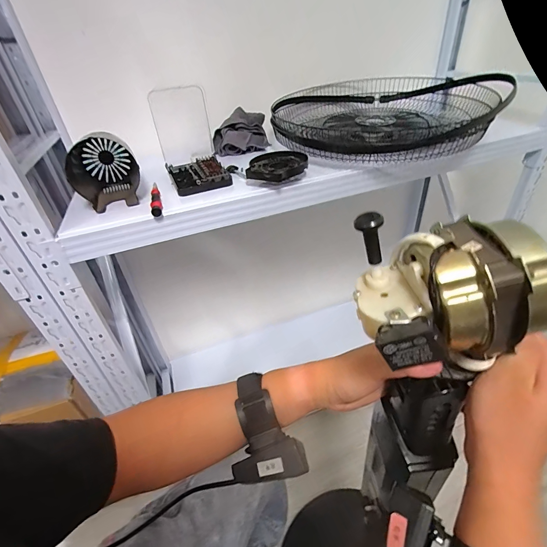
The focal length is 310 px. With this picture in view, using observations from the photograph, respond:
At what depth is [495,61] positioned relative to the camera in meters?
1.147

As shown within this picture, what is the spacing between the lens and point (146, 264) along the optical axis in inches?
42.21

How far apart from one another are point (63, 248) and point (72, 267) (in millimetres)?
36

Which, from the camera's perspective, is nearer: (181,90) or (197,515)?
(197,515)

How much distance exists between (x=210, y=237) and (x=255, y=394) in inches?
33.62

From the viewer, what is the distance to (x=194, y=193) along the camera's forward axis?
23.77 inches

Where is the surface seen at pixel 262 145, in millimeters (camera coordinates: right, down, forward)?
(-29, -335, 824)

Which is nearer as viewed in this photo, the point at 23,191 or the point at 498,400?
the point at 498,400

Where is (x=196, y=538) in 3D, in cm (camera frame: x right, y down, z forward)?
(-11.6, 39.8, 46.9)

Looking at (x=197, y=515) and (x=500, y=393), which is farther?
(x=197, y=515)

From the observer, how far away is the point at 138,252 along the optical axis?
101.5cm

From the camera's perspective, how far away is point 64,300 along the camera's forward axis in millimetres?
574

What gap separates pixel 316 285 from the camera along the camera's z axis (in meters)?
1.428

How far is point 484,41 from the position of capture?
1.070m

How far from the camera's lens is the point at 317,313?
148.6 cm

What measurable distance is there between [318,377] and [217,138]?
726 millimetres

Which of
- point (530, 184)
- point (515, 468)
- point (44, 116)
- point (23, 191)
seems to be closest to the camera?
point (515, 468)

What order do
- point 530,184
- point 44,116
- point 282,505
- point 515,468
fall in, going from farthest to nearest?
1. point 530,184
2. point 44,116
3. point 282,505
4. point 515,468

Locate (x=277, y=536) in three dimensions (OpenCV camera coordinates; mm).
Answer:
(8, 511, 605)

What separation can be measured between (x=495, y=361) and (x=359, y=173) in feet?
1.622

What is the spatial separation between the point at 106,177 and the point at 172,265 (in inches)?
19.35

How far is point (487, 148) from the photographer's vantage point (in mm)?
739

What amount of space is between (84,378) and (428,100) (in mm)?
1153
